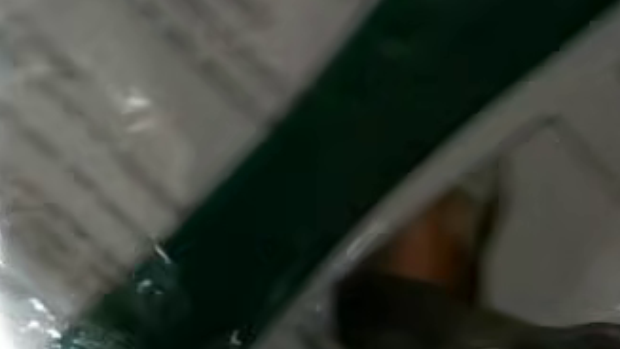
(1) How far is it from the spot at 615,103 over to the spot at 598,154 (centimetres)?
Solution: ~0.6 centimetres.
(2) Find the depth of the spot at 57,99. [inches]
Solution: ~3.0 inches.
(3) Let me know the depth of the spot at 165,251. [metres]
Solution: ~0.080 metres.
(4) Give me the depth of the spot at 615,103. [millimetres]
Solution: ~80 millimetres.
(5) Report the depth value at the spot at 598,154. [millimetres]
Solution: ~82 millimetres.
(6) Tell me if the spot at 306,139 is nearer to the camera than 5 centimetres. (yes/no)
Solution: No.
